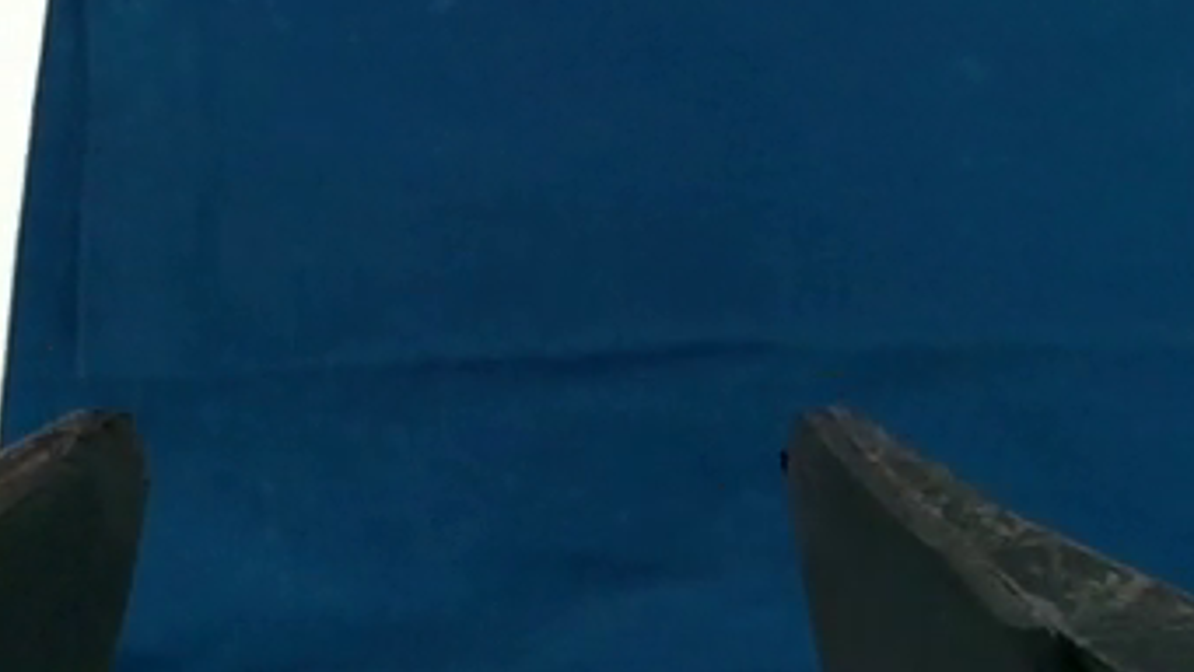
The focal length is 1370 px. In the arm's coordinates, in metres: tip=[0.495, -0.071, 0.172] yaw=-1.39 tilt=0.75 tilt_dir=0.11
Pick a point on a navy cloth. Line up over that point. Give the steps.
Navy cloth: pixel (519, 141)
Going straight down, the gripper lands at: (442, 263)
Gap right in the picture ≈ 0.017 m
Gap up in the picture ≈ 0.025 m
Picture right, in the arm's axes = (cos(yaw), sin(yaw)) = (cos(-1.39), sin(-1.39)) = (0.180, -0.984)
Picture up, in the arm's axes = (-sin(yaw), cos(yaw)) = (0.984, 0.180)
Move = gap right × picture right + gap up × picture up = 0.017 × (0.180, -0.984) + 0.025 × (0.984, 0.180) = (0.028, -0.012) m
Target = tip + move = (0.495, -0.071) + (0.028, -0.012) = (0.523, -0.083) m
Distance to move = √(0.028² + (-0.012)²) = 0.030 m
Lined up already (within 0.02 m)? 0.030 ≥ 0.02, so no
